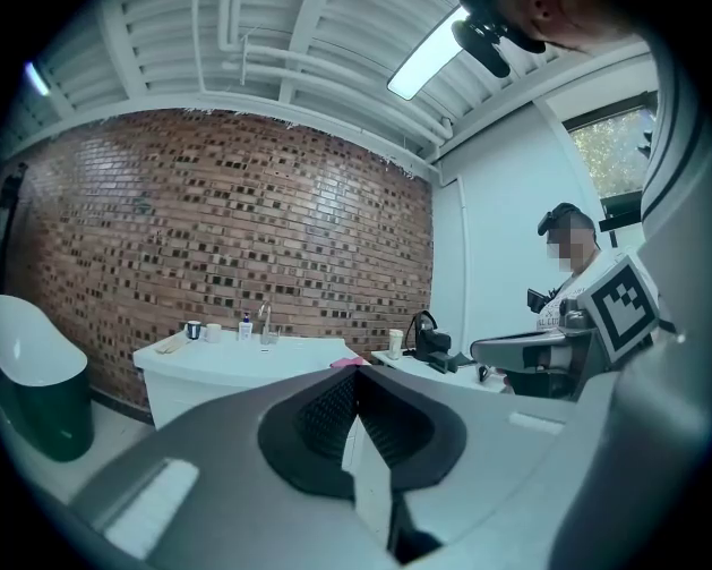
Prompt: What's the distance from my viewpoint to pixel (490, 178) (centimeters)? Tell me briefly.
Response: About 105.5cm from the camera.

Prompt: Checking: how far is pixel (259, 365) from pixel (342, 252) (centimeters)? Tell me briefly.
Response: Roughly 87.1cm.

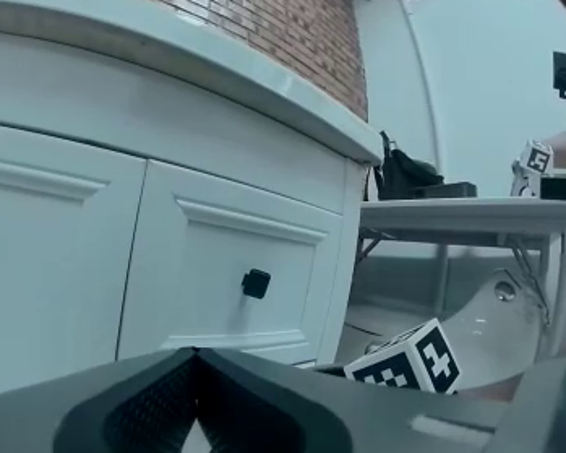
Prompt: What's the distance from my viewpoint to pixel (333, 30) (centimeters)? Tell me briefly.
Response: About 128.7cm from the camera.

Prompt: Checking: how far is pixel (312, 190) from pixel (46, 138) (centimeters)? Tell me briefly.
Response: Roughly 31.2cm.

